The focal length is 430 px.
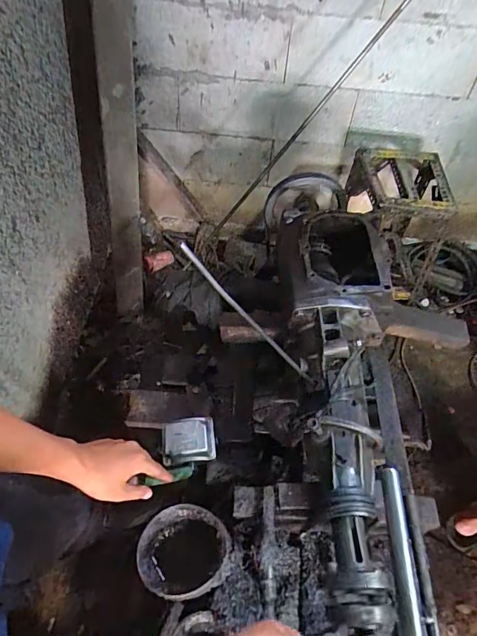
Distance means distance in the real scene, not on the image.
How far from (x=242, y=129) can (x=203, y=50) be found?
0.945 ft

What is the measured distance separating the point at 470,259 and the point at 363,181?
688mm

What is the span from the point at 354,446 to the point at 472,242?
1.515 meters

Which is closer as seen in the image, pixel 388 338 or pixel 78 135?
pixel 78 135

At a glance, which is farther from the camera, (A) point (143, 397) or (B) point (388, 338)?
(B) point (388, 338)

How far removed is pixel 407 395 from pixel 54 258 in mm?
1258

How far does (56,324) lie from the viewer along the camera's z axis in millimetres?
1373

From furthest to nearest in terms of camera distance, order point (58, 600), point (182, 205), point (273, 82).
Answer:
point (182, 205), point (273, 82), point (58, 600)

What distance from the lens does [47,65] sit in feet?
3.635

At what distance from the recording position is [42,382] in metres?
1.337

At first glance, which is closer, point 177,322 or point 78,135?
point 78,135

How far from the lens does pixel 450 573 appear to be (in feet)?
3.848

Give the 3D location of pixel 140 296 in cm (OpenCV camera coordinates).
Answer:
(-36.4, -8.0, 159.6)

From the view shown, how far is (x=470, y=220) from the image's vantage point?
1704mm

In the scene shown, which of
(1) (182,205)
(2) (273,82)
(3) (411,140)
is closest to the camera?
(2) (273,82)

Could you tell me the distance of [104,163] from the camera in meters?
1.423

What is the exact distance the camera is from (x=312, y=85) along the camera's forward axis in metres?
1.302

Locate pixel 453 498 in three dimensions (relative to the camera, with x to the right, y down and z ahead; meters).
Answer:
(0.618, 0.517, 1.237)

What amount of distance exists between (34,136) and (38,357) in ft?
2.025

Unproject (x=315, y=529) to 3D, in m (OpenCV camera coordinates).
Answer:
(0.125, 0.343, 0.697)

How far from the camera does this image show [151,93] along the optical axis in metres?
1.368

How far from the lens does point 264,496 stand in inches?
24.16

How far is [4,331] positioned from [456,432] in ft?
4.801
